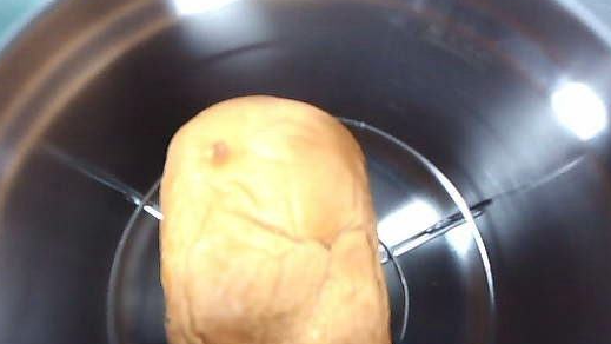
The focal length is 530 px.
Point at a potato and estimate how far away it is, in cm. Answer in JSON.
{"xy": [273, 301], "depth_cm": 9.5}
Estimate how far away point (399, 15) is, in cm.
12.3
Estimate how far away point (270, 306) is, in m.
0.10
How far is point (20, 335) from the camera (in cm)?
12.6
